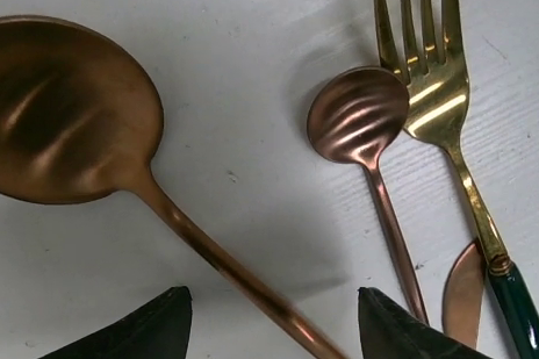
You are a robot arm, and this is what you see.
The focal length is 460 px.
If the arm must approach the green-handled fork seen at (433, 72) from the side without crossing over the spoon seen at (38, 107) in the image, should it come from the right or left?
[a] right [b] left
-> [a]
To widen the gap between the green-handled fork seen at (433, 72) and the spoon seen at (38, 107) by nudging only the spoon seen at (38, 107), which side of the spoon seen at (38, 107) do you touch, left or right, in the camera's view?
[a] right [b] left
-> [a]
